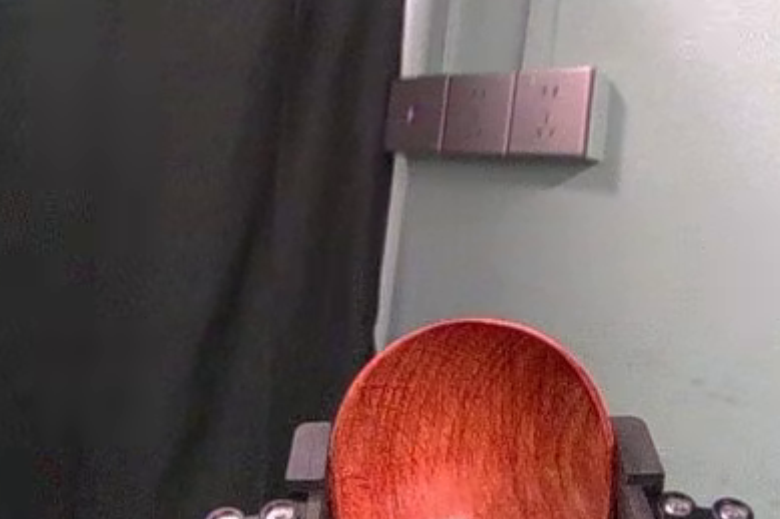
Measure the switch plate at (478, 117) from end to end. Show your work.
Real span ≈ 8.6 cm
Edges: (473, 154), (482, 75)
Span in pixels = sqrt((482 - 473)^2 + (154 - 75)^2) = 80 px
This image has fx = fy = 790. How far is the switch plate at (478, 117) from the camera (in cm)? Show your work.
Distance = focal length * real span / span in pixels = 790 * 8.6 / 80 = 84.9 cm
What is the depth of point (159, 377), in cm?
82.5
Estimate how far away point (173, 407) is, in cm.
83.3
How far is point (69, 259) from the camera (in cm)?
77.4
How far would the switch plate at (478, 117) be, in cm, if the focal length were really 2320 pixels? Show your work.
Distance = focal length * real span / span in pixels = 2320 * 8.6 / 80 = 249.4 cm
